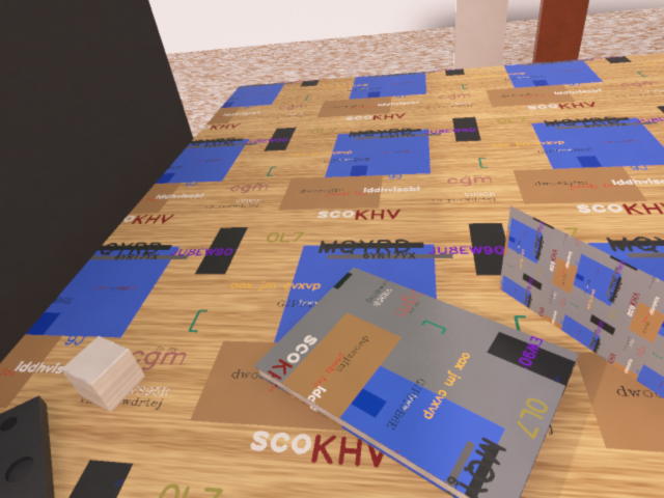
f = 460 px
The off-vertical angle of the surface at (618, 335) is 0°.
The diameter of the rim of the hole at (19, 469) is 1.8 centimetres.
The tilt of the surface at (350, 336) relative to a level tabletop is 0°.
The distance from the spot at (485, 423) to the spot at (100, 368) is 27.9 centimetres.
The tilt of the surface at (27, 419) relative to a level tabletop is 0°.
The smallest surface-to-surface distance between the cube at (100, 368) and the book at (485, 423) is 9.5 centimetres.
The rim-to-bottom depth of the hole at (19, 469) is 0.4 centimetres.
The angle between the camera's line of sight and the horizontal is 37°.
